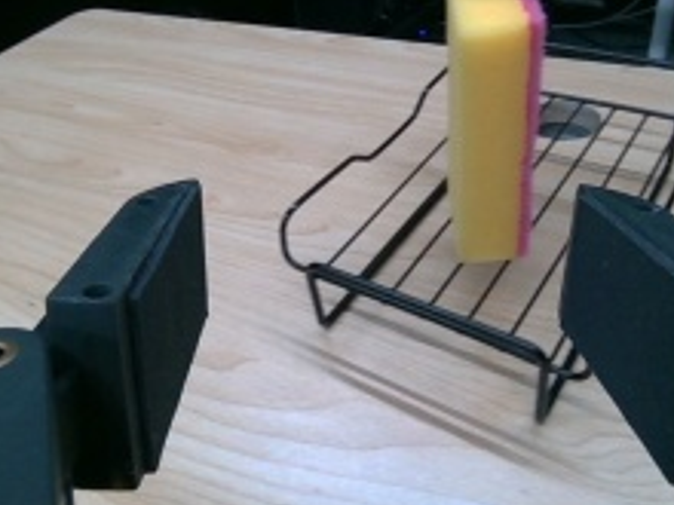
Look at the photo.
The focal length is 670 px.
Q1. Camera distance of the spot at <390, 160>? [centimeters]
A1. About 42.1 centimeters.

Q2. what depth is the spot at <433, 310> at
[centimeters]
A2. I'd say 26.0 centimeters.

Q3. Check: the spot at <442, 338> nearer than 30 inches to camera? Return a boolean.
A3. True

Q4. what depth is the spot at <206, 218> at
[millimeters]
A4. The spot at <206, 218> sits about 401 millimeters away.

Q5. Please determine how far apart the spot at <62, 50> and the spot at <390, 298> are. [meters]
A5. Around 0.518 meters, point to point.

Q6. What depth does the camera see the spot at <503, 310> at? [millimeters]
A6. I'd say 315 millimeters.

